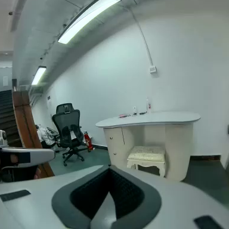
farther from camera: the point at (99, 76) than the distance seen at (146, 153)? Write 1 for yes and 0 for no.
1

Give the depth of the point at (81, 77) relative to the camera.
1.818m.

how far away is the point at (95, 144) from the camera in this shot
1.971m.

What distance is the point at (123, 133) from the camera at?
0.980m.

What is the distance between the camera and the point at (127, 156)?
1.016m.

How far from the camera would you say the point at (135, 71) is?
1.216m.

What's the z-distance of the point at (145, 63) from the camera?
1.122m.

